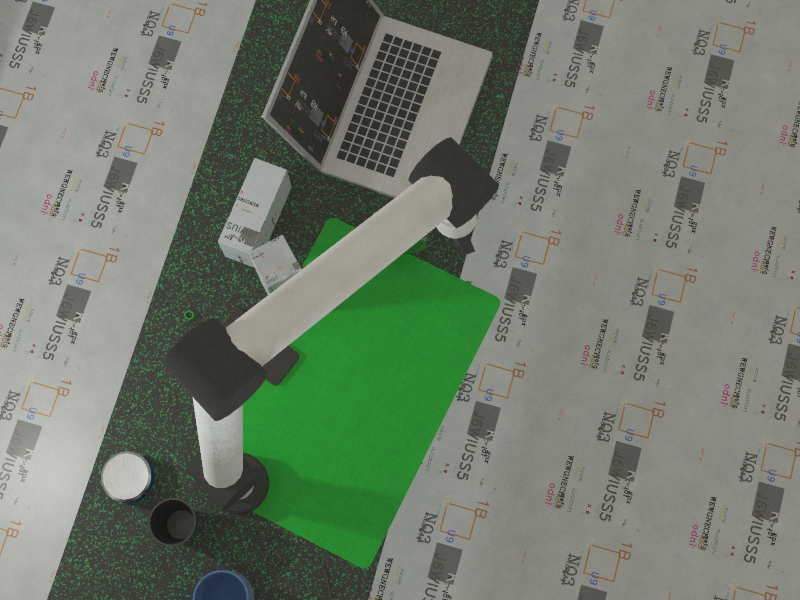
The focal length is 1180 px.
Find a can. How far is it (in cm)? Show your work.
Pixel: (127, 477)
Edge pixels: (101, 477), (153, 477)
Size in the image = 153 - 101 = 52 px
True size: about 8.8 cm
Distance = focal length * true size / size in the image = 1180 * 8.8 / 52 = 199.7 cm
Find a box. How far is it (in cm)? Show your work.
Pixel: (255, 211)
Edge pixels: (235, 259), (276, 166)
Size in the image = sqrt((276 - 235)^2 + (259 - 166)^2) = 102 px
True size: about 17.9 cm
Distance = focal length * true size / size in the image = 1180 * 17.9 / 102 = 207.1 cm
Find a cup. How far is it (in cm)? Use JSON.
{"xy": [172, 522], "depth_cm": 201.1}
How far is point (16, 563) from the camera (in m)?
2.658
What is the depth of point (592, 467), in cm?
271.4
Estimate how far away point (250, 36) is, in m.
2.230
